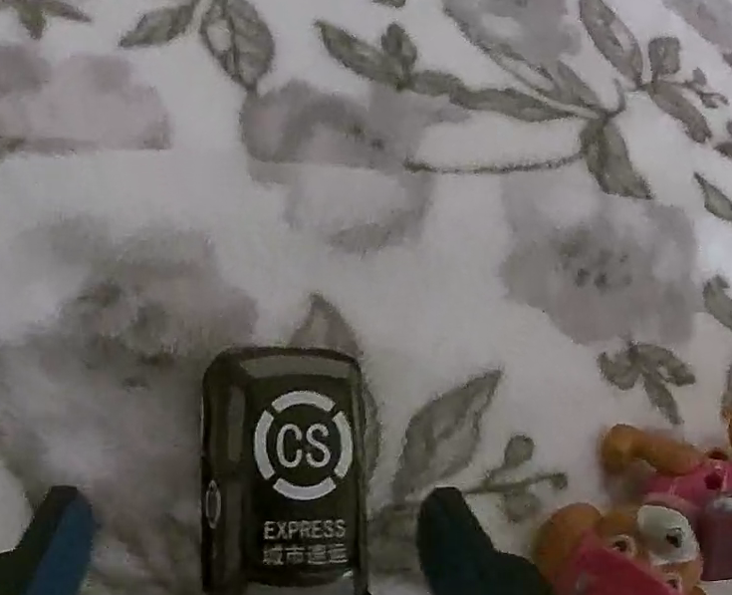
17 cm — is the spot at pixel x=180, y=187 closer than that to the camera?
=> Yes
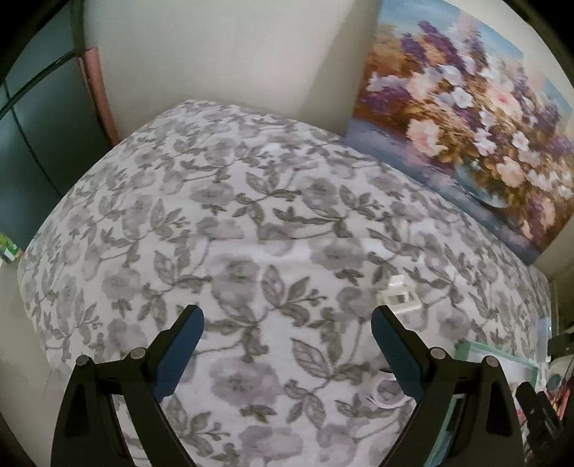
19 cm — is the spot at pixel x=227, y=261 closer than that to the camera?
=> No
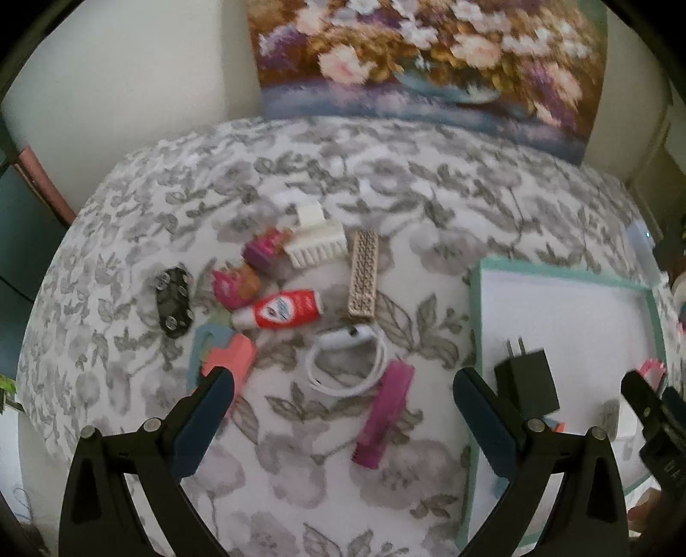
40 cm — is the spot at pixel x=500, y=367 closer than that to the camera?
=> Yes
